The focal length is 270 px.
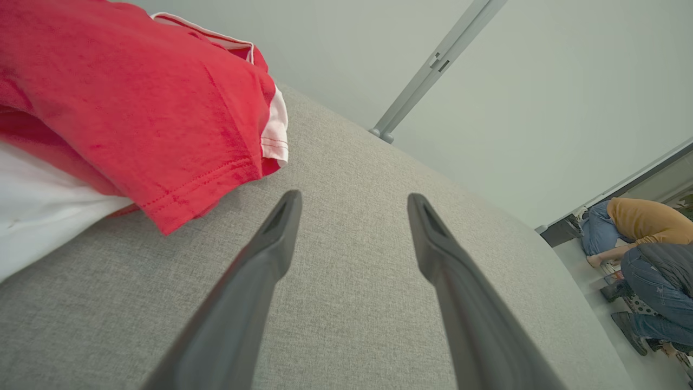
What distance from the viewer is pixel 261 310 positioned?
0.07m

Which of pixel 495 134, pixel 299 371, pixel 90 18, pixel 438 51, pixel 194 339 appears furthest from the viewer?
pixel 495 134

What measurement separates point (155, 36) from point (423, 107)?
699 mm

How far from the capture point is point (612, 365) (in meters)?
0.41

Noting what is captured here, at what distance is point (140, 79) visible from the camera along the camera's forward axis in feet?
0.43

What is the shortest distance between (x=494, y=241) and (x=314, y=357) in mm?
363

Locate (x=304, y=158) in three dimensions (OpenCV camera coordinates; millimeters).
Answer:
(-43, -30, 286)

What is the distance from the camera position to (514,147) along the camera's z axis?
84.7 centimetres

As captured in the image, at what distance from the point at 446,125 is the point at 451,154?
117 millimetres

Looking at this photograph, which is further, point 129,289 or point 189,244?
point 189,244

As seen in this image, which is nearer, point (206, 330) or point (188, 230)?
point (206, 330)

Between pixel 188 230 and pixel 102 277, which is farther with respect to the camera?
pixel 188 230

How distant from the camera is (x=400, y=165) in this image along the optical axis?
0.42m

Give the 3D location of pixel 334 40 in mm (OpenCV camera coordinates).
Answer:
(-23, -339, 612)

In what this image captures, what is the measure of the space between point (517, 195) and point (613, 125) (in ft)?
1.19

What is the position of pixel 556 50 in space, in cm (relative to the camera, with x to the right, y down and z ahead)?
(53.4, -34.3, 64.3)

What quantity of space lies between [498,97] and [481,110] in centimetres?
5.4

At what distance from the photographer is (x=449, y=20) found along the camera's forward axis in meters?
0.59

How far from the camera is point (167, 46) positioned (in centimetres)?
14.7

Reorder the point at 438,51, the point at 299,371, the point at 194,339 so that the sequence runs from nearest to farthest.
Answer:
the point at 194,339
the point at 299,371
the point at 438,51

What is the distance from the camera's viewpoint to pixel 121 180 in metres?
0.12

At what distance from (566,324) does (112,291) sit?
1.840 feet

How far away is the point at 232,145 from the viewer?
17.0 cm
